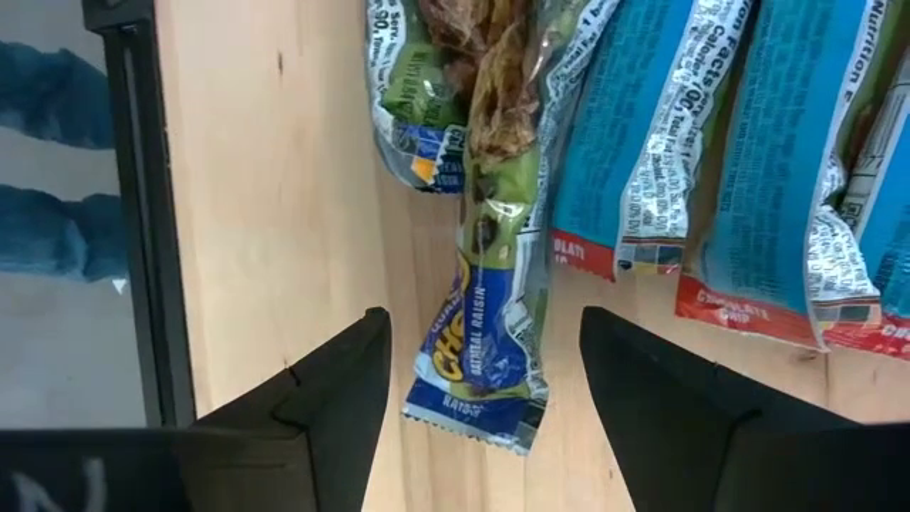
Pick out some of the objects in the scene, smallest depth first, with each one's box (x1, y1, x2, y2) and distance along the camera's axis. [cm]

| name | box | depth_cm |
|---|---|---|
| green snack bar | [404, 0, 619, 454] | 10.3 |
| green snack bar | [365, 0, 468, 193] | 10.5 |

